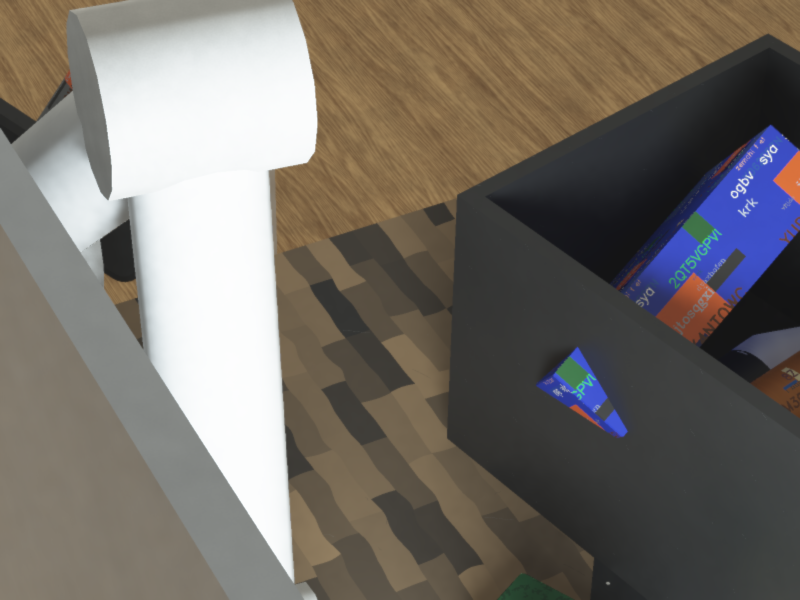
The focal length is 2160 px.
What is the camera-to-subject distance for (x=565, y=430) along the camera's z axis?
142.3 cm

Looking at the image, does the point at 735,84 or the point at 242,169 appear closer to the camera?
the point at 242,169

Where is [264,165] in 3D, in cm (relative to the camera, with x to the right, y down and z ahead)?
(-6.3, -6.2, 100.1)

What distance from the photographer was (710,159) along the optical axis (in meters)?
1.57

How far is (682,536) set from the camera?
4.494 ft

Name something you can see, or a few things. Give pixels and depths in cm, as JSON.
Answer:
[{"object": "box", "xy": [700, 259], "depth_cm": 138.9}]

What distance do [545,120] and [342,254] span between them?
1772 millimetres

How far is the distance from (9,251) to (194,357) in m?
0.27

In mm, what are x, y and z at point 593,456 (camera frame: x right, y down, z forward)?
(126, 102, 1410)

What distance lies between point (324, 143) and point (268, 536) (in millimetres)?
2284

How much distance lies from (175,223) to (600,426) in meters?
0.46

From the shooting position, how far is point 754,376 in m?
1.46

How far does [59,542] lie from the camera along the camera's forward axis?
0.86 m

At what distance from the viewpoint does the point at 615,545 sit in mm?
1435

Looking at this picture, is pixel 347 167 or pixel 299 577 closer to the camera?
pixel 299 577

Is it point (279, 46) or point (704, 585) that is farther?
point (704, 585)

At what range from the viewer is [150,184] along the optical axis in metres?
0.98

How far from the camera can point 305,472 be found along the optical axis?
152.0 cm
